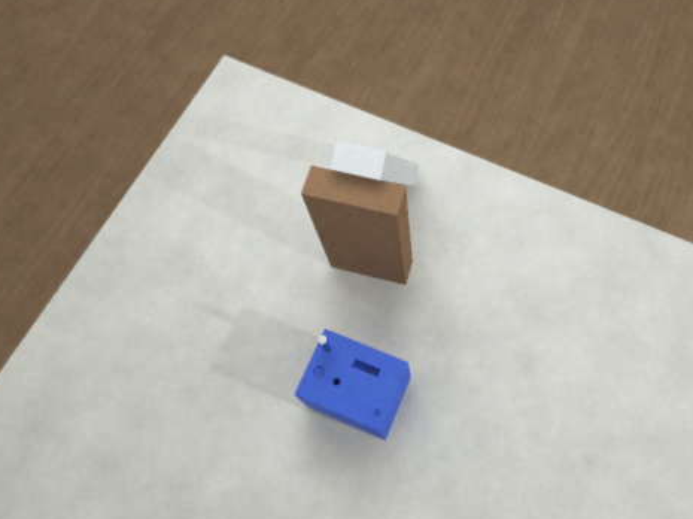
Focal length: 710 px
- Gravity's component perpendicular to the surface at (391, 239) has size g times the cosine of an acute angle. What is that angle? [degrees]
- 90°
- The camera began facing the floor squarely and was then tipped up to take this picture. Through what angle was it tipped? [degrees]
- 21°
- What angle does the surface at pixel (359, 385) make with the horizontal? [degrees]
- 0°
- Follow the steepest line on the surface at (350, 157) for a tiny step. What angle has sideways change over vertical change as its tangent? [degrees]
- 65°
